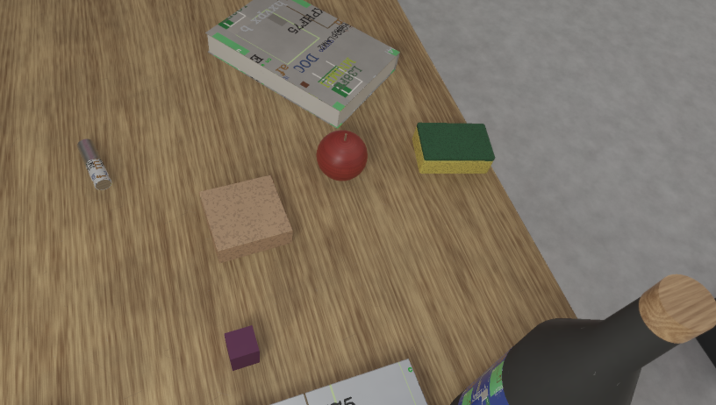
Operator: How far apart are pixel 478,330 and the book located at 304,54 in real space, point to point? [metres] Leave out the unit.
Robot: 0.422
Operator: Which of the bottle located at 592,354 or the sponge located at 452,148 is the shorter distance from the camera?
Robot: bottle
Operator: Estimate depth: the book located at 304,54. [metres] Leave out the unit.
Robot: 0.721
